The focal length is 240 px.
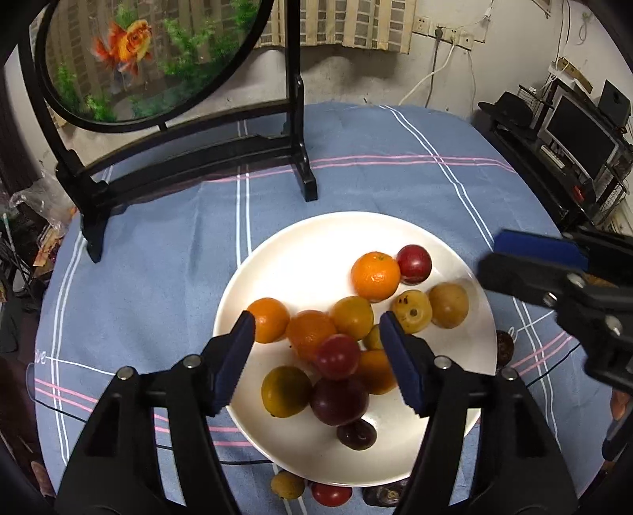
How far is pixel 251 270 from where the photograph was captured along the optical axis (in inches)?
8.54

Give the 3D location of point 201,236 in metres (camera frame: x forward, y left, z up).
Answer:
(0.269, 0.138, 0.018)

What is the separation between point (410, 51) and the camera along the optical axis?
0.672 m

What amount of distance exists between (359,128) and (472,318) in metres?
0.348

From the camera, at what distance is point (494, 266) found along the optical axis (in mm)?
83

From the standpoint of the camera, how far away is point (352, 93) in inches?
33.37

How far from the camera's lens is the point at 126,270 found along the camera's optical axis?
23.9cm

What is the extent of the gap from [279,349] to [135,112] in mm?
312

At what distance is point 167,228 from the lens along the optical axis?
275 mm

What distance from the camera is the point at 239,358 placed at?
9.0 centimetres

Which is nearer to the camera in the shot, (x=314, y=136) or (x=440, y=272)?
(x=440, y=272)

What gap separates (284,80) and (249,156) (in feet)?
2.262

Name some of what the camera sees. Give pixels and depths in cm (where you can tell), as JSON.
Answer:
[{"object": "round goldfish panel", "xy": [153, 63]}, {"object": "white plate", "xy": [301, 254], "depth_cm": 24.1}, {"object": "red plum", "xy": [337, 355], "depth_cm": 13.9}, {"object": "dark fruit", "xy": [505, 348], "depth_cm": 18.0}]

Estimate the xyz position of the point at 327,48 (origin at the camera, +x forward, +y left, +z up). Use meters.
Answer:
(0.659, -0.041, 0.741)

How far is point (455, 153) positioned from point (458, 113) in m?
0.914

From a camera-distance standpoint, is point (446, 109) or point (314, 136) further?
point (446, 109)

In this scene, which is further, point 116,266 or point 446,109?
point 446,109

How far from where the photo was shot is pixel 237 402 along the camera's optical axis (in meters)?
0.154
